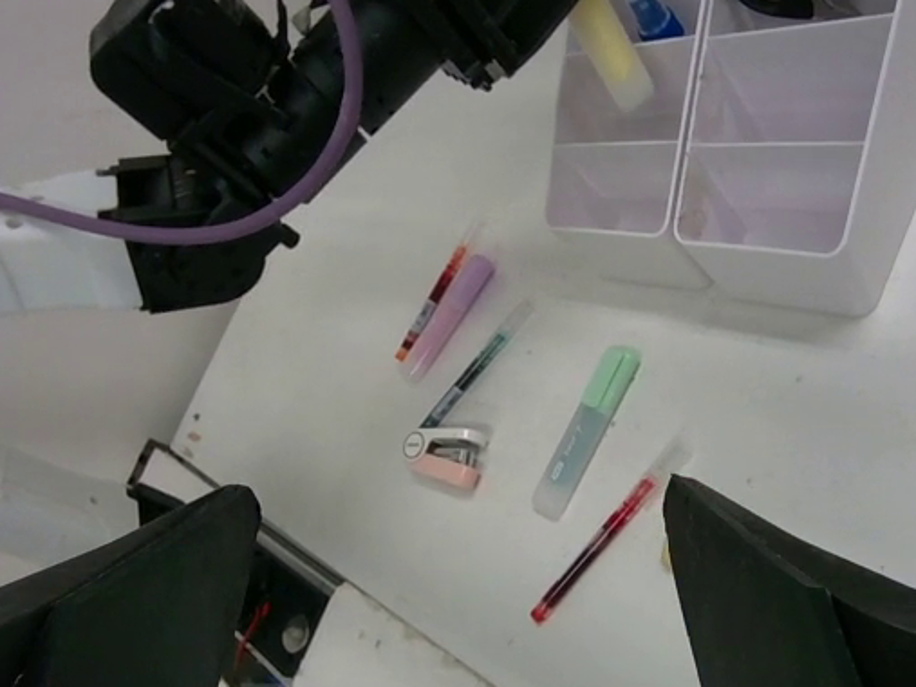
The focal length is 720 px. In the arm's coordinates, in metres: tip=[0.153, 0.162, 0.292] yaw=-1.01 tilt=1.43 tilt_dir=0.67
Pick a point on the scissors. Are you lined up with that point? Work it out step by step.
Scissors: pixel (815, 0)
Going straight down, the gripper lands at: (826, 666)
Offset right in the image ~ 0.096 m
Offset up in the image ~ 0.298 m
Image right, in the arm's axes = (cos(yaw), sin(yaw)) = (cos(-1.01), sin(-1.01)) = (0.532, -0.847)
Image up, in the arm's axes = (-sin(yaw), cos(yaw)) = (0.847, 0.532)
Move = offset right * image right + offset up * image up = 0.096 * (0.532, -0.847) + 0.298 * (0.847, 0.532) = (0.303, 0.077) m
New position = tip + move = (0.153, 0.162) + (0.303, 0.077) = (0.456, 0.239) m
Distance to move = sqrt(0.303**2 + 0.077**2) = 0.313 m
Lined up (within 0.02 m)? 0.313 >= 0.02, so no
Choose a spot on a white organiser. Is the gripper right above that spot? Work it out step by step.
White organiser: pixel (835, 163)
Going straight down, the gripper lands at: (826, 666)
Offset right in the image ~ 0.079 m
Offset up in the image ~ 0.212 m
Image right, in the arm's axes = (cos(yaw), sin(yaw)) = (cos(-1.01), sin(-1.01)) = (0.532, -0.847)
Image up, in the arm's axes = (-sin(yaw), cos(yaw)) = (0.847, 0.532)
Move = offset right * image right + offset up * image up = 0.079 * (0.532, -0.847) + 0.212 * (0.847, 0.532) = (0.222, 0.046) m
New position = tip + move = (0.153, 0.162) + (0.222, 0.046) = (0.375, 0.208) m
Distance to move = sqrt(0.222**2 + 0.046**2) = 0.227 m
Lined up (within 0.02 m)? 0.227 >= 0.02, so no
